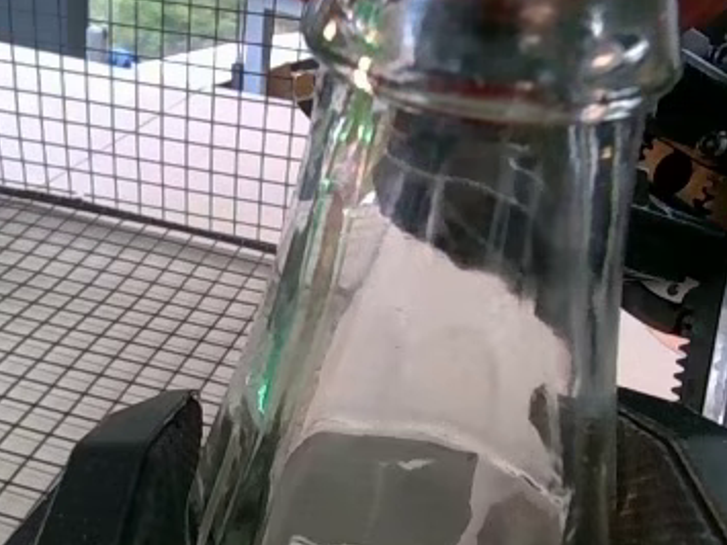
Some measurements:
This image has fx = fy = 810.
depth of the spot at (582, 126) (centimeters) = 7
the spot at (214, 306) camera depth (centimeters) = 35
distance from the spot at (287, 267) to the spot at (381, 101) (centimeters) = 2
the spot at (381, 101) camera distance (centimeters) = 7
